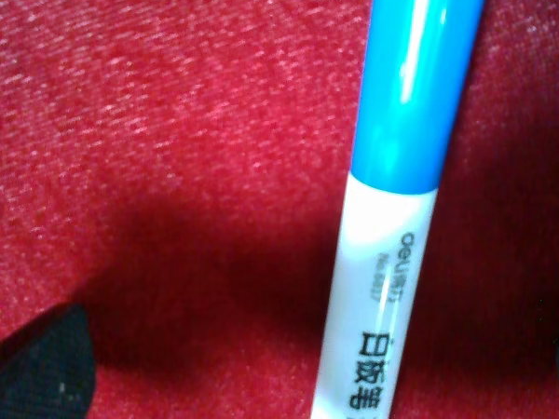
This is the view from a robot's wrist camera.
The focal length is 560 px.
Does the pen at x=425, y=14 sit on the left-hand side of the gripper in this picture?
No
